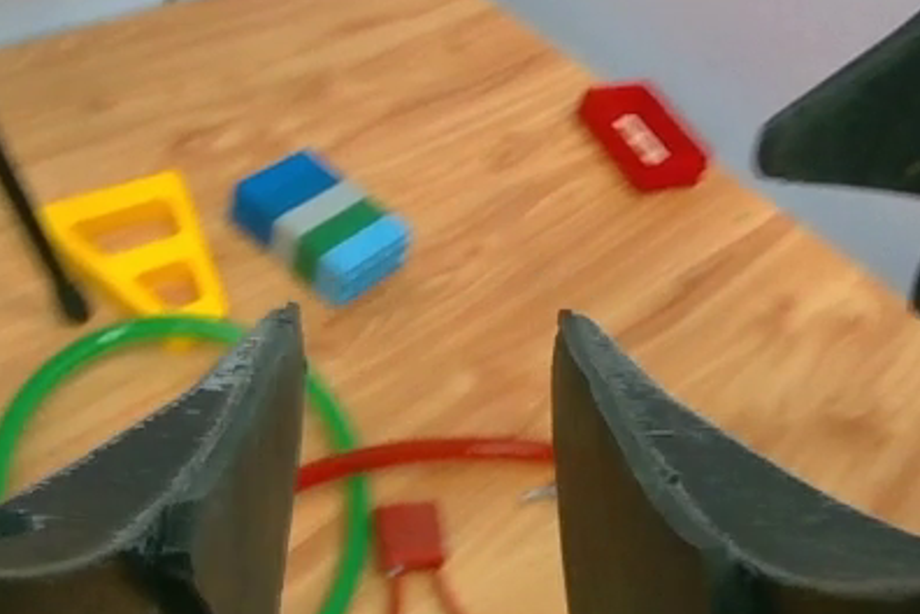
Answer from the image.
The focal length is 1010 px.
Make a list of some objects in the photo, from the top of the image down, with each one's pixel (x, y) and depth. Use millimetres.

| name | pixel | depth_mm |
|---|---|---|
| red block | [637, 131] | 808 |
| yellow plastic triangle | [138, 238] | 614 |
| red cord | [463, 450] | 548 |
| red block | [407, 536] | 492 |

